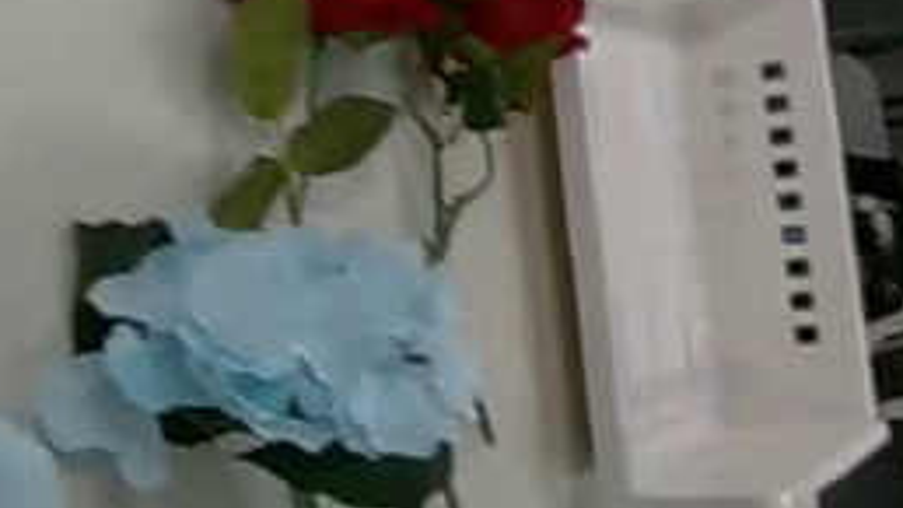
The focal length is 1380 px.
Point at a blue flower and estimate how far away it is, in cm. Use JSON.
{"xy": [369, 348], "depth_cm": 50.8}
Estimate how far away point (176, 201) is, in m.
0.568
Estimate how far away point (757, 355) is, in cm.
103.4
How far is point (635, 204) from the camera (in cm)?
94.5
